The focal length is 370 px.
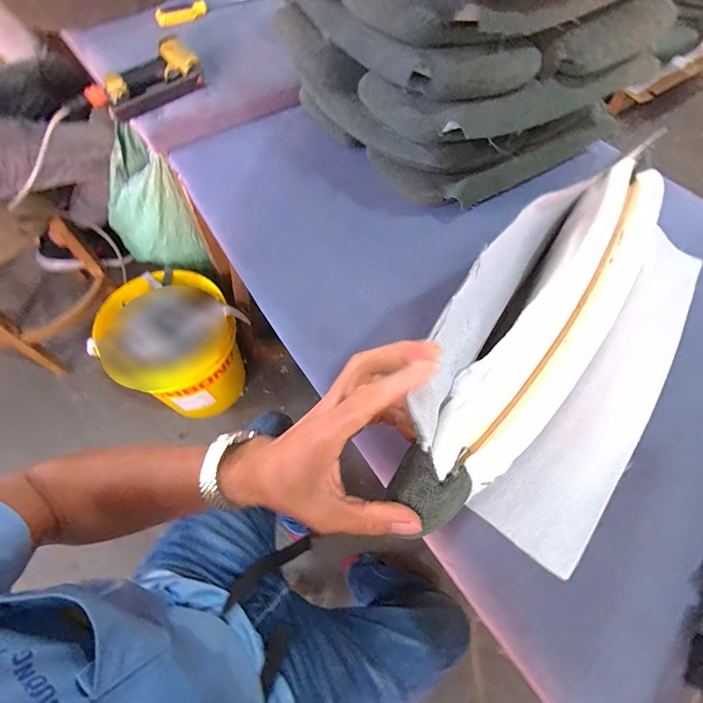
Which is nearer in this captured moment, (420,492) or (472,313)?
(420,492)

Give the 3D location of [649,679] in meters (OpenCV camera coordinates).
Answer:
(0.273, 0.300, 0.341)

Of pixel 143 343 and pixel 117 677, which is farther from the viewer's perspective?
pixel 143 343

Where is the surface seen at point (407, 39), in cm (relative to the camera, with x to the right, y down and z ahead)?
(6.4, -35.5, 42.3)

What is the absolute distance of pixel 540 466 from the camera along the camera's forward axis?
0.924ft

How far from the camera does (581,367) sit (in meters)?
0.263

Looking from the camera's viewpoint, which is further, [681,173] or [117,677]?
[681,173]

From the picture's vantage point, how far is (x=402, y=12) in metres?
0.408

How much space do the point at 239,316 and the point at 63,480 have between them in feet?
2.354

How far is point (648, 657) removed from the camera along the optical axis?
0.348 meters

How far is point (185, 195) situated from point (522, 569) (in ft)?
3.082

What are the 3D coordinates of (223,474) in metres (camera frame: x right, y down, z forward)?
(-0.096, 0.092, 0.279)

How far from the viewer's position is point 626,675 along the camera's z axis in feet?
1.129

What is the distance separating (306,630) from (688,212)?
2.969ft

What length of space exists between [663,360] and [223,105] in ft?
2.651

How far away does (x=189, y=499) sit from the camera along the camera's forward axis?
0.976ft

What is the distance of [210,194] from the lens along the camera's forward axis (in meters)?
0.629

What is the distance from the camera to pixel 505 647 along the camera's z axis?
0.366 metres

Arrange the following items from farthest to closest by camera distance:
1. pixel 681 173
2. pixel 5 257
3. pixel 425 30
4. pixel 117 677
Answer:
pixel 681 173
pixel 5 257
pixel 425 30
pixel 117 677

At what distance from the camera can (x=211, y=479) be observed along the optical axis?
27.9cm

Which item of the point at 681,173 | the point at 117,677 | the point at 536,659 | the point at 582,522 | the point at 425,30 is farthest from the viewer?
the point at 681,173

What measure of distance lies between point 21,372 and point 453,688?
1.601 meters

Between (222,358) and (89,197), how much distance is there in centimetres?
56.4
